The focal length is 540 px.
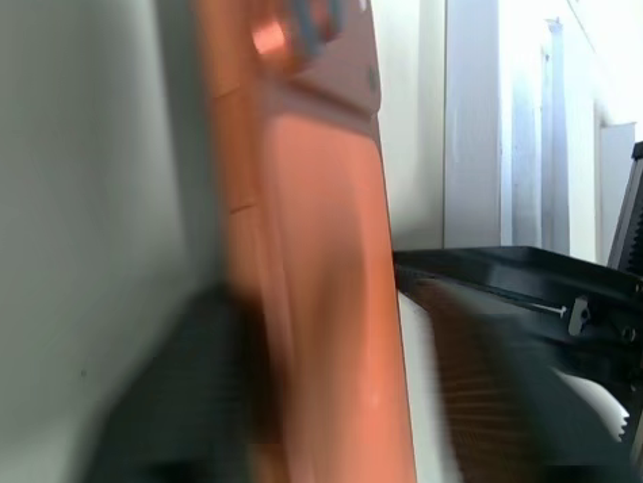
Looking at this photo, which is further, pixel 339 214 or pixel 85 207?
pixel 339 214

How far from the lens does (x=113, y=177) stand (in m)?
0.086

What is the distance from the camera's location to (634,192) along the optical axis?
181mm

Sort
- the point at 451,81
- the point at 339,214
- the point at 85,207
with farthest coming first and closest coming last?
the point at 451,81, the point at 339,214, the point at 85,207

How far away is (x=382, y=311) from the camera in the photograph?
0.431 ft

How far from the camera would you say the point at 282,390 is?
0.089 meters

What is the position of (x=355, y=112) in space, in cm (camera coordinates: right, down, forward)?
(0.8, -3.0, 12.5)

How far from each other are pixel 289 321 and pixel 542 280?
9.4 centimetres

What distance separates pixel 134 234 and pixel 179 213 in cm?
1.1

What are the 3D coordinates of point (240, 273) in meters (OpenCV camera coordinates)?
(-0.014, 0.006, 0.093)

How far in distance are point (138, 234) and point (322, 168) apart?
0.039 m

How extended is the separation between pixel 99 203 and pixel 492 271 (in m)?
0.107

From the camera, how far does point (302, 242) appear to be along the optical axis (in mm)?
99

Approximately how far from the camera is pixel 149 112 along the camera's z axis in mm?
94

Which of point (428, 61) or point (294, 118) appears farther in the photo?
point (428, 61)

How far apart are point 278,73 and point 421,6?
12.7 cm

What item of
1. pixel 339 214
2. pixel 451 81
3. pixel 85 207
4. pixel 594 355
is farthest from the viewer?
pixel 451 81

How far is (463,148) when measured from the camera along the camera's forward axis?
203 mm

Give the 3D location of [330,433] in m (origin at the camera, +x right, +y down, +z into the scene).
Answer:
(0.002, 0.036, 0.099)

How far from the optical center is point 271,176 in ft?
0.303

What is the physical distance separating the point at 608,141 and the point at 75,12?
0.464 m

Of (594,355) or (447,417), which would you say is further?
(594,355)

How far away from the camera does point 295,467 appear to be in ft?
0.295
